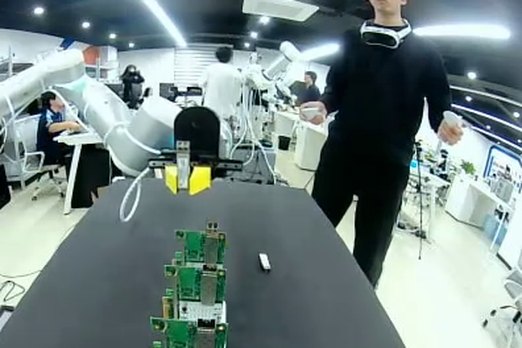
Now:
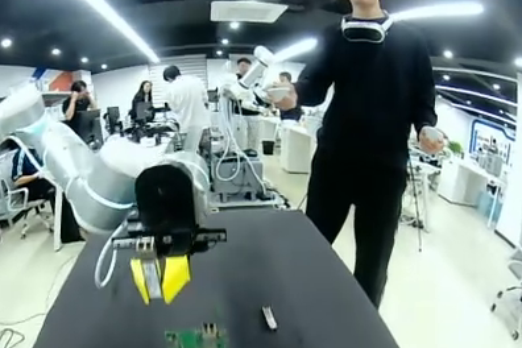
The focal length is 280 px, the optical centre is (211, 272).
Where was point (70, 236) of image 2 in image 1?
[81, 201]
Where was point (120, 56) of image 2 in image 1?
[148, 36]
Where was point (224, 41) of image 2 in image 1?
[253, 34]
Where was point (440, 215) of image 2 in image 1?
[445, 230]
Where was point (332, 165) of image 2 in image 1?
[341, 155]
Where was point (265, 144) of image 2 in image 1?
[281, 138]
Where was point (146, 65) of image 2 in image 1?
[173, 48]
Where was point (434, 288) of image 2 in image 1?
[428, 294]
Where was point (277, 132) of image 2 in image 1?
[294, 129]
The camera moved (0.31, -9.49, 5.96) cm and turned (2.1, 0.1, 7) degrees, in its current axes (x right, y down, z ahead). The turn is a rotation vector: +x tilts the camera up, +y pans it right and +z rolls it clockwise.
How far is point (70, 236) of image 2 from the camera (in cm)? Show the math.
Same point in image 1: (81, 201)
Lens distortion: too large to triangulate
Depth by eye ≈ 247.0 cm
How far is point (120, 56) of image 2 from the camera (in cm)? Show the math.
Same point in image 1: (148, 36)
Lens distortion: too large to triangulate
Depth by eye ≈ 453.8 cm
